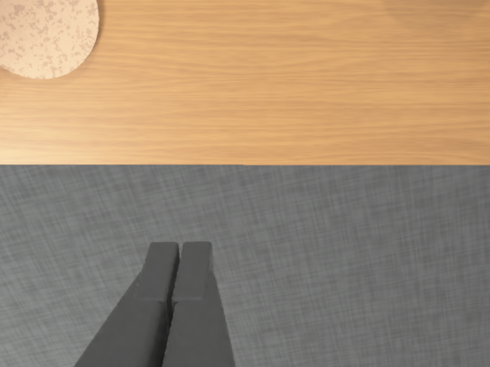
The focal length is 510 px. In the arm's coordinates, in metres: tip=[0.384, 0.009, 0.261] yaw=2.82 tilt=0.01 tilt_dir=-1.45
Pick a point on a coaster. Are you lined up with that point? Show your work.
Coaster: at (38, 35)
Where the gripper would land: (228, 46)
Offset right in the image ≈ -0.128 m
Offset up in the image ≈ 0.010 m
Image right, in the arm's axes = (cos(yaw), sin(yaw)) = (cos(2.82), sin(2.82)) = (-0.949, 0.316)
Image up, in the arm's axes = (-sin(yaw), cos(yaw)) = (-0.316, -0.949)
Move = offset right * image right + offset up * image up = -0.128 * (-0.949, 0.316) + 0.010 * (-0.316, -0.949) = (0.118, -0.050) m
Target = tip + move = (0.384, 0.009) + (0.118, -0.050) = (0.502, -0.041) m
Length of the move = sqrt(0.118^2 + (-0.050)^2) = 0.128 m
Lined up (within 0.02 m)? 0.128 >= 0.02, so no
